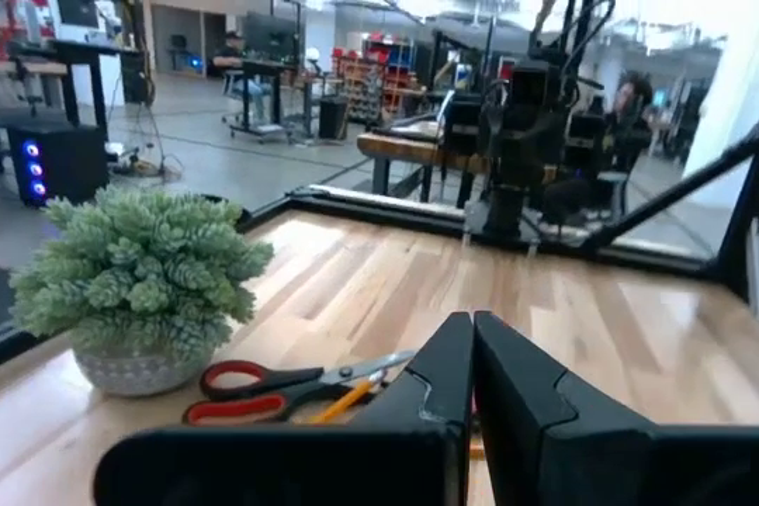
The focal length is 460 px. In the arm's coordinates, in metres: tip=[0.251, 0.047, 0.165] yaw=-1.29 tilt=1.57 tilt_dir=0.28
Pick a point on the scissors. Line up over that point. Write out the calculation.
Scissors: at (269, 399)
Going straight down, the gripper lands: below the image
Offset right in the image ≈ -0.112 m
Offset up in the image ≈ 0.176 m
Image right, in the arm's axes = (cos(yaw), sin(yaw)) = (cos(-1.29), sin(-1.29)) = (0.277, -0.961)
Image up, in the arm's axes = (-sin(yaw), cos(yaw)) = (0.961, 0.277)
Move = offset right × image right + offset up × image up = -0.112 × (0.277, -0.961) + 0.176 × (0.961, 0.277) = (0.138, 0.156) m
Goal = tip + move = (0.251, 0.047) + (0.138, 0.156) = (0.389, 0.203) m
Length of the move = √(0.138² + 0.156²) = 0.208 m
Lined up already (within 0.02 m)? 0.208 ≥ 0.02, so no
